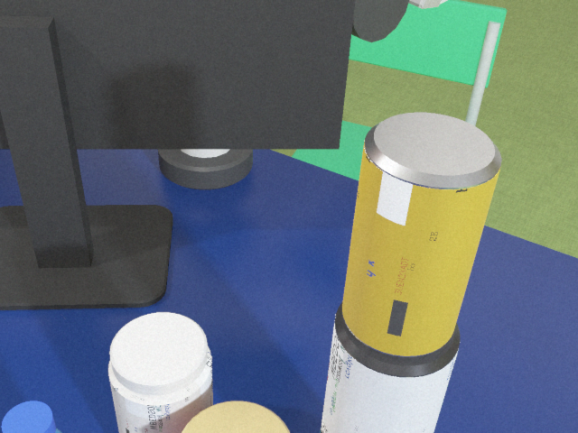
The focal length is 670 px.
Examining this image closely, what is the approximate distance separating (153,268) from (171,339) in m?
0.249

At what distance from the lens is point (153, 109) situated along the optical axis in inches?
25.46

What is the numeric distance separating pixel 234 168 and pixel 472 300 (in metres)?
0.338

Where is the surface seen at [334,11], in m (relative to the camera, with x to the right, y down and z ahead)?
(0.041, -0.184, 0.600)

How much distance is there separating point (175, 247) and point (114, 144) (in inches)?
6.24

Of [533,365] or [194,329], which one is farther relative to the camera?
[533,365]

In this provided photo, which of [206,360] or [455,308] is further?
[206,360]

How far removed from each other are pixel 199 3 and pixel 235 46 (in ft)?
0.166

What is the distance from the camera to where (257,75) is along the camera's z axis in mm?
633

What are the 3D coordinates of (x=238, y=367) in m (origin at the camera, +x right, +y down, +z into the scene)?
(-0.048, 0.145, 0.641)

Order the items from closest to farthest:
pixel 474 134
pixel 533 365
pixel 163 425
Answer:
1. pixel 474 134
2. pixel 163 425
3. pixel 533 365

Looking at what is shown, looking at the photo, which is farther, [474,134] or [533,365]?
[533,365]

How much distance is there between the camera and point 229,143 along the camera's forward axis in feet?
2.220

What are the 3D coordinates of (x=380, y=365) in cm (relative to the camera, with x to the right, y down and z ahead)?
(5.1, 8.3, 37.1)

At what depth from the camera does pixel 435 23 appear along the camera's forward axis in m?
1.635

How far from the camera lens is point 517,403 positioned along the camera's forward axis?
2.043 ft

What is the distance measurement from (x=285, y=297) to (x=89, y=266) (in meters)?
0.215

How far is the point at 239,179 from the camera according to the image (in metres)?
0.880

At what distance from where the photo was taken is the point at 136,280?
71.4 centimetres

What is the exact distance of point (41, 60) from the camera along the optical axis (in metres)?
0.581

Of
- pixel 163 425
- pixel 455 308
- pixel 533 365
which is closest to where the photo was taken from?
pixel 455 308

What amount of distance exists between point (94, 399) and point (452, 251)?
40.6cm

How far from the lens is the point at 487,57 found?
1.620 m
